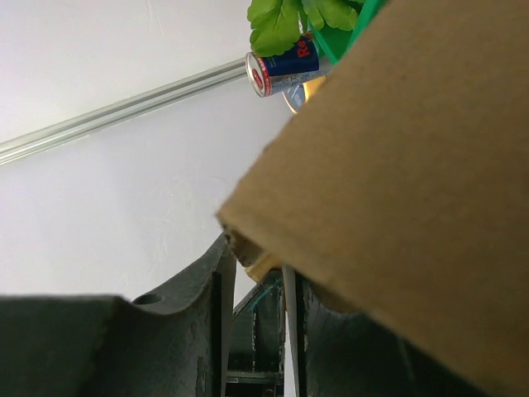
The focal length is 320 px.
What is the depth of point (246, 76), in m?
0.74
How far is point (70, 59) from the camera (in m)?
0.53
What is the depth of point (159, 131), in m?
0.70
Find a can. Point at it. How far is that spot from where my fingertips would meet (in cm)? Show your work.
Where the fingertips would meet: pixel (258, 238), depth ≈ 14.9 cm
Can: pixel (273, 74), depth ≈ 34.8 cm
Ahead = object depth − fingertip depth = 34.8 − 14.9 = 19.9 cm
Right of the fingertips ≈ 1.3 cm
Down from the fingertips ≈ -15.2 cm
Distance = √(ahead² + right² + down²) = √(19.9² + 1.3² + (-15.2)²) = 25.1 cm
